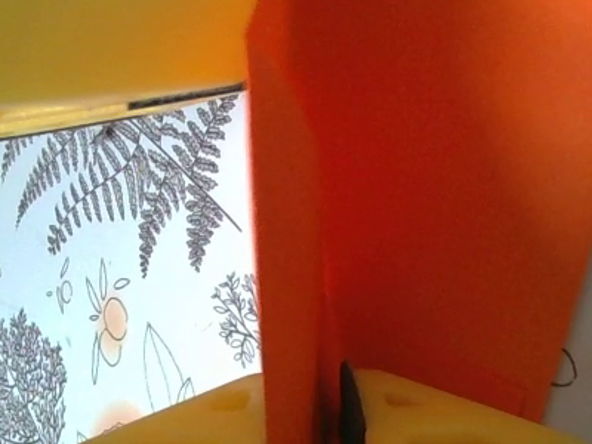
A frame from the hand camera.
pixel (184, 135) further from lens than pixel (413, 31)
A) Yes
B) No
A)
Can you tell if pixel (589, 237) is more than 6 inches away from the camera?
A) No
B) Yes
A)
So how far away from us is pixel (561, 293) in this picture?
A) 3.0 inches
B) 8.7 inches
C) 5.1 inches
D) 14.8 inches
A)
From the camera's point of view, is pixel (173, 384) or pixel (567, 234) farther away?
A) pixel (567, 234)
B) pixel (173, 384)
B)
